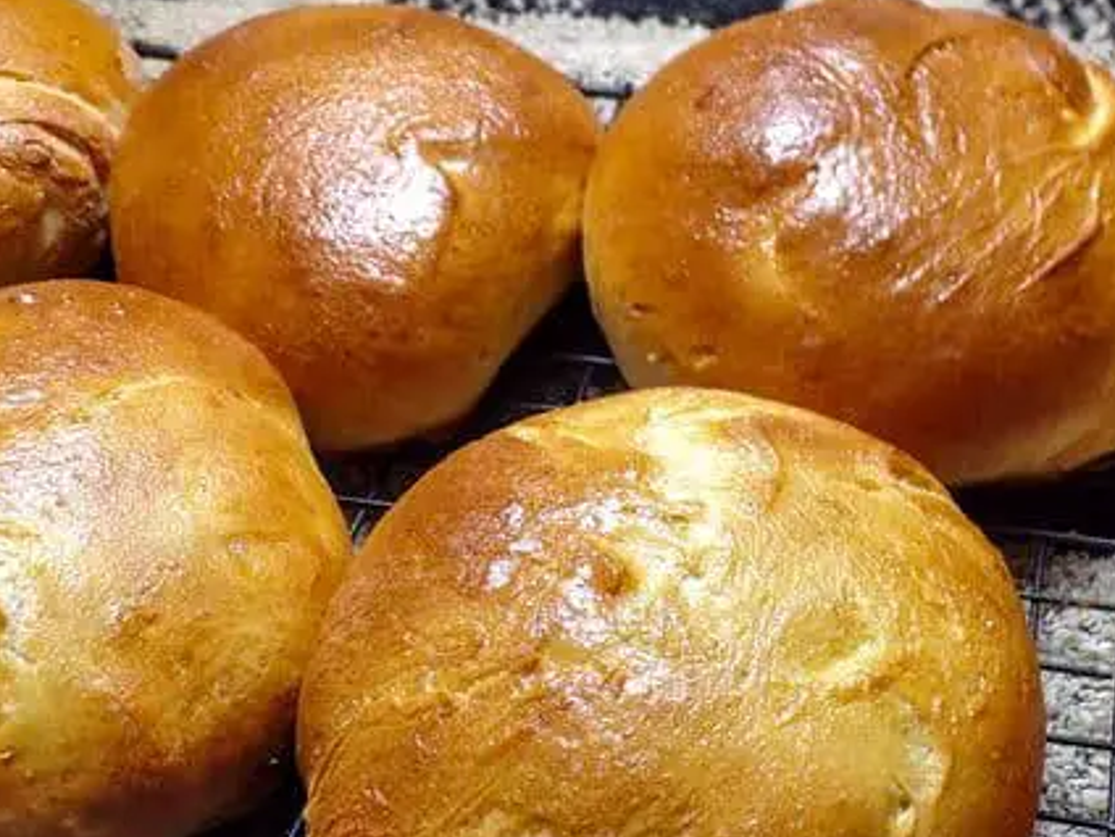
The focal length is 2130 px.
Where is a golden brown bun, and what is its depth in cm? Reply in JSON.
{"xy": [669, 738], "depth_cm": 28.8}
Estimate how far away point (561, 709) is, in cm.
29.1
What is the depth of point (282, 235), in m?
0.368
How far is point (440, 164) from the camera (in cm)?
37.7
